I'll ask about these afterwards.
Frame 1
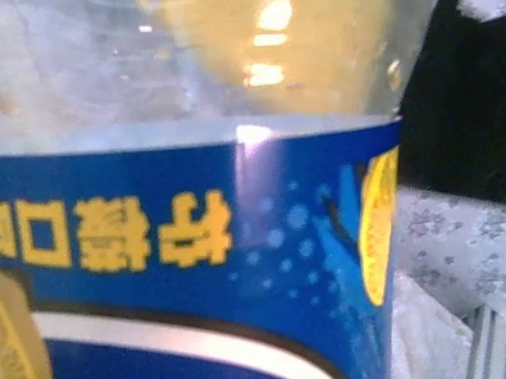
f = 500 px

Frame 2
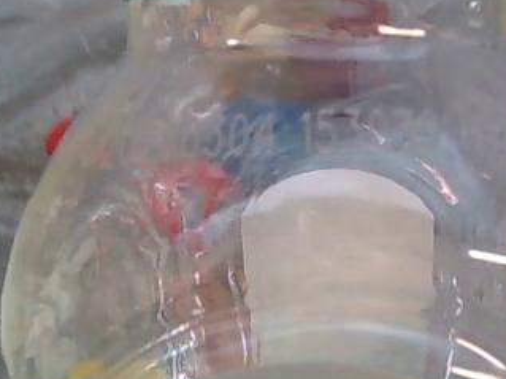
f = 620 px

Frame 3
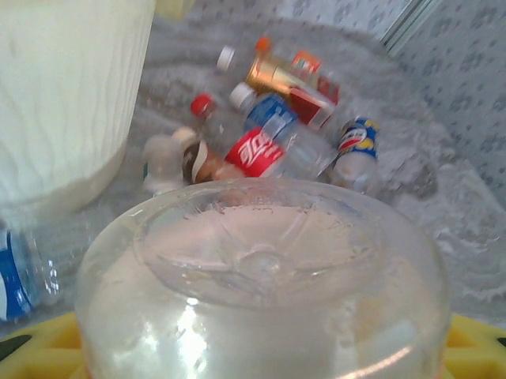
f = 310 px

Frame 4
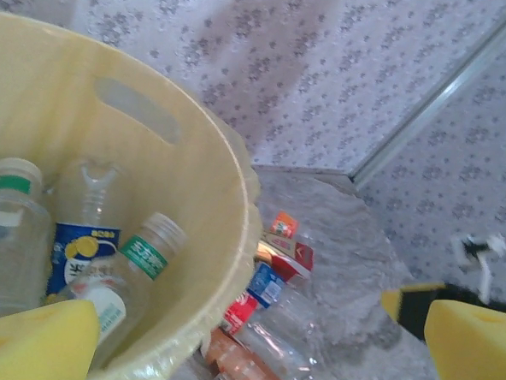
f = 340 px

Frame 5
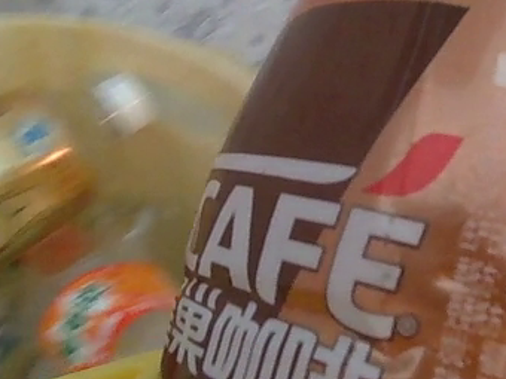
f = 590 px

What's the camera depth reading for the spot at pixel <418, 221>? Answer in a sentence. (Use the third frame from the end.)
That's 483 millimeters.
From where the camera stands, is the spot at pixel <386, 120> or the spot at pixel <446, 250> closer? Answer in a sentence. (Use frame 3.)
The spot at pixel <446, 250> is the nearer one.
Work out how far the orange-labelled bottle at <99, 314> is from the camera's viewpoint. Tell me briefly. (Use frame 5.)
Roughly 247 millimeters from the viewpoint.
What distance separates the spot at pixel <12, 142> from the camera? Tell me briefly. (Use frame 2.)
Estimated at 451 millimeters.
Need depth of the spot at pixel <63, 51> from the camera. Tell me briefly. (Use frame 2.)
Looks like 493 millimeters.
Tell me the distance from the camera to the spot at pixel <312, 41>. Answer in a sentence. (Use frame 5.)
I'd say 62 millimeters.
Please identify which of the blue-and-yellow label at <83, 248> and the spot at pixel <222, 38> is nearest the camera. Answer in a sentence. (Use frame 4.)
The blue-and-yellow label at <83, 248> is closest.
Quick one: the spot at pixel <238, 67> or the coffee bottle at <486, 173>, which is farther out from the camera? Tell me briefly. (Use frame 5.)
Probably the spot at pixel <238, 67>.
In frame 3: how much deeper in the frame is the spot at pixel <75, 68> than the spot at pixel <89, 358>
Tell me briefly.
92 millimeters, approximately.
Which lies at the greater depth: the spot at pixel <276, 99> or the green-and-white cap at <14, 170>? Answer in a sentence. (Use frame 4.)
My answer is the spot at pixel <276, 99>.
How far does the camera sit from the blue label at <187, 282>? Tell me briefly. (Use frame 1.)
Roughly 46 millimeters from the viewpoint.
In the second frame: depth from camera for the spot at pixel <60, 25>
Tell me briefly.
508 millimeters from the camera.
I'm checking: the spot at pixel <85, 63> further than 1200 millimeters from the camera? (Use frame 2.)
no
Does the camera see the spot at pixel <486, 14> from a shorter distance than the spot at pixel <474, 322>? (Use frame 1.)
yes
